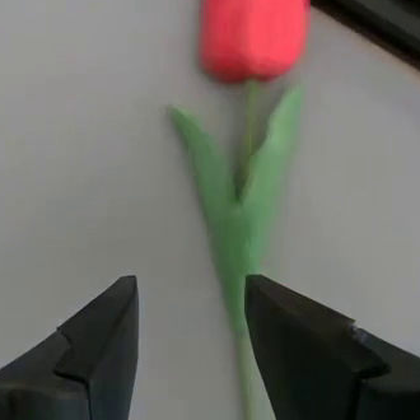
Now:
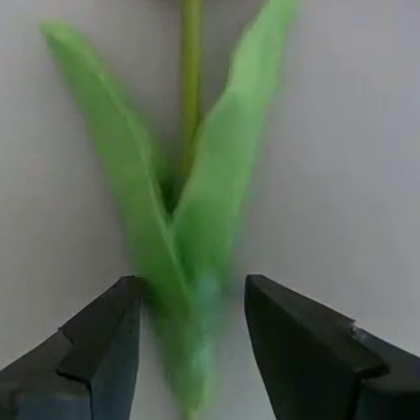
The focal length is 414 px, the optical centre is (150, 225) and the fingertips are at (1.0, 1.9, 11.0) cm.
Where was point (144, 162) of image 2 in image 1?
[222, 177]
